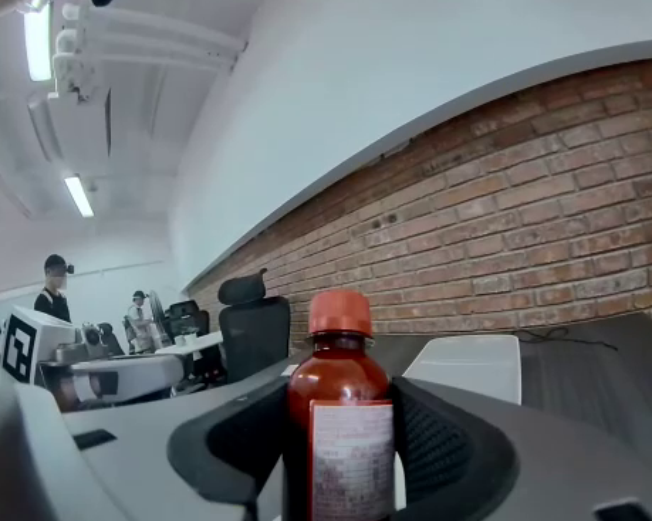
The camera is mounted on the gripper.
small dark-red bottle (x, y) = x=340, y=459
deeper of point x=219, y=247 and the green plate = green plate not found
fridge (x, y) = can't see any fridge
